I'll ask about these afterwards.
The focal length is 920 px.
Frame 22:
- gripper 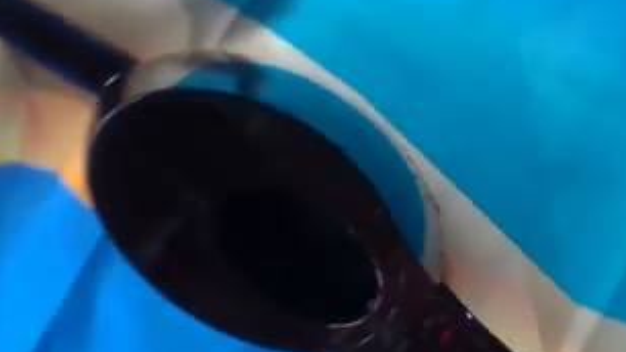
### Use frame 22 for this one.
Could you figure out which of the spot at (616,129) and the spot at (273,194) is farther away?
spot at (616,129)

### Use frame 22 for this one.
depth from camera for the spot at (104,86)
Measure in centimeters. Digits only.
37.9

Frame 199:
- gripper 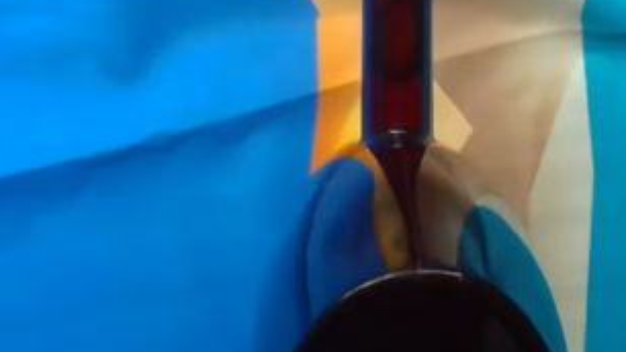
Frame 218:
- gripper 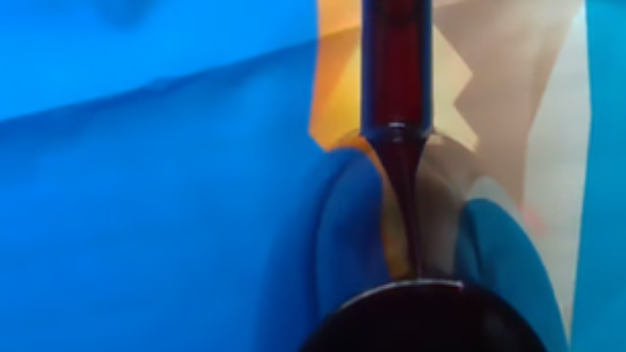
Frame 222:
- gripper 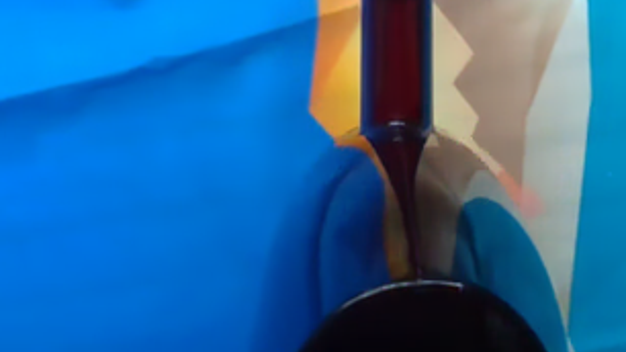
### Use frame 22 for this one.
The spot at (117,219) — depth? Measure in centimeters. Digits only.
29.3

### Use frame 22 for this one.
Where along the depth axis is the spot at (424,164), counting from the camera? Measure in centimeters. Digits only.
43.7

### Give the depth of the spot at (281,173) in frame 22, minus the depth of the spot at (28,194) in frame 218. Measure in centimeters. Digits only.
-16.0

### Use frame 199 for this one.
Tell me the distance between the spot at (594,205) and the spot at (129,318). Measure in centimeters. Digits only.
22.7

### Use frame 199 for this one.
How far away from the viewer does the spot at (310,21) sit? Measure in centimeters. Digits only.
40.2

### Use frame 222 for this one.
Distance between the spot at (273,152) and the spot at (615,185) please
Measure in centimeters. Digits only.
16.8

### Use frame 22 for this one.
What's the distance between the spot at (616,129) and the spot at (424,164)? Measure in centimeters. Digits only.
9.4

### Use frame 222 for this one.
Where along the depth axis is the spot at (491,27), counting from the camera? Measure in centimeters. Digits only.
40.5

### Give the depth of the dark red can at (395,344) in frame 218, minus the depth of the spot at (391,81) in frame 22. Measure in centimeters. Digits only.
-27.9

